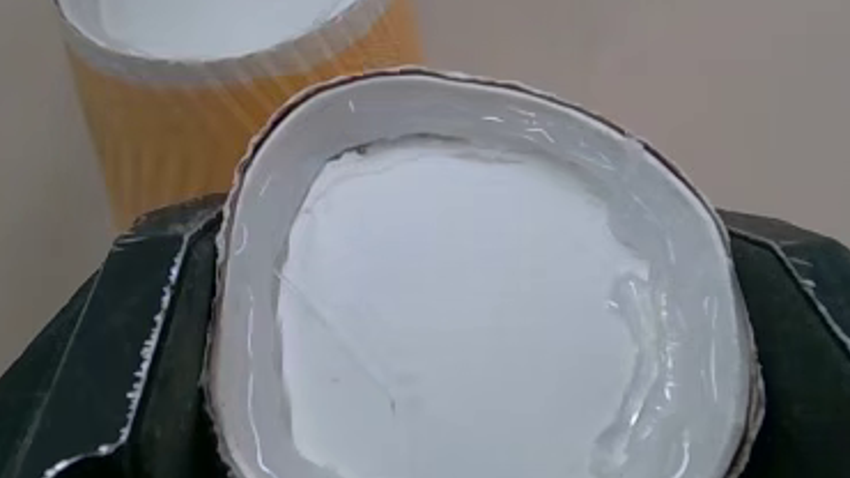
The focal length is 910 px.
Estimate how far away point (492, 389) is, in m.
0.075
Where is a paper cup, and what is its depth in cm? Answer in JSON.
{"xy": [483, 368], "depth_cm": 7.6}
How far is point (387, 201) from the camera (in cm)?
8.8
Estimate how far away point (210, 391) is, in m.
0.072
